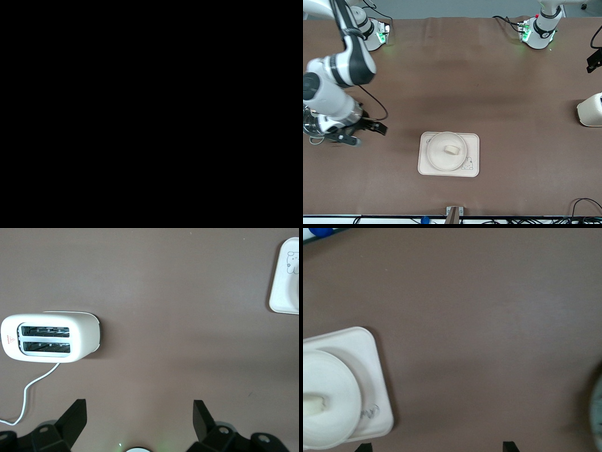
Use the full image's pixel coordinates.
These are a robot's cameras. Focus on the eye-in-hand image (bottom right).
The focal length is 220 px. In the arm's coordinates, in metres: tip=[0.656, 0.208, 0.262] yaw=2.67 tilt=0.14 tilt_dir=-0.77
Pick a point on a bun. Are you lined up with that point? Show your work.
Bun: pixel (307, 403)
Going straight down, the gripper lands at: (464, 386)
Gap right in the picture: about -0.297 m
Gap up in the picture: about -0.029 m
Picture right, in the arm's axes = (cos(yaw), sin(yaw)) = (cos(2.67), sin(2.67)) = (-0.891, 0.454)
Picture up, in the arm's axes = (-sin(yaw), cos(yaw)) = (-0.454, -0.891)
Move = gap right * picture right + gap up * picture up = -0.297 * (-0.891, 0.454) + (-0.029) * (-0.454, -0.891) = (0.278, -0.109) m
New position = tip + move = (0.656, 0.208) + (0.278, -0.109) = (0.934, 0.099) m
Length of the move = sqrt(0.278^2 + (-0.109)^2) = 0.299 m
Lined up (within 0.02 m)? 0.299 >= 0.02, so no
